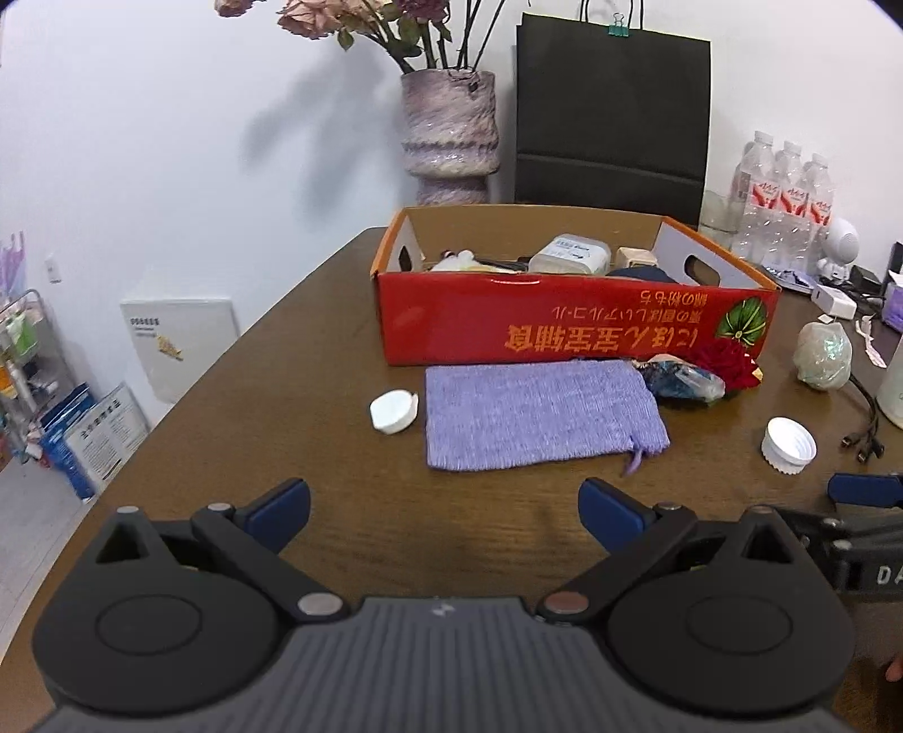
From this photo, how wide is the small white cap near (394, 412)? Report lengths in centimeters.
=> 3.0 centimeters
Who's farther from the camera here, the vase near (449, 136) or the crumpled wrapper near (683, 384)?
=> The vase
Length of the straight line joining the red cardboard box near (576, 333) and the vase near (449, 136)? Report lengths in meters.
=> 0.333 meters
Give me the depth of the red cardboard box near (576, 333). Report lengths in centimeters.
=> 28.9 centimeters
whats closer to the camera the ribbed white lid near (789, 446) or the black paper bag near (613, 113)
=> The ribbed white lid
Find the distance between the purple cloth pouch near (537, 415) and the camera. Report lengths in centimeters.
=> 25.1 centimeters
